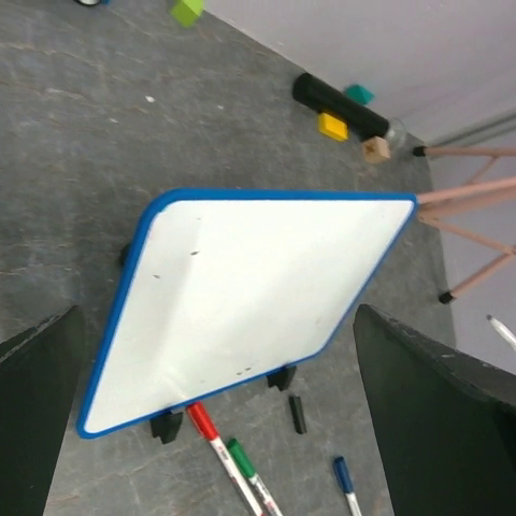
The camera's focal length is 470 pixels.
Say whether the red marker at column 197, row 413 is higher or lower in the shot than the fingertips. In the shot, the red marker at column 197, row 413 appears lower than the fingertips.
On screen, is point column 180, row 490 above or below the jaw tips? Point column 180, row 490 appears below the jaw tips in the photo.
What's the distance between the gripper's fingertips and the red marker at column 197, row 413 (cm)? roughly 30.0 centimetres
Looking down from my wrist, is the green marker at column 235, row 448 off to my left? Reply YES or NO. NO
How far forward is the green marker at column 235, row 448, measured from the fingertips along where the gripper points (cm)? 6.2 centimetres more.
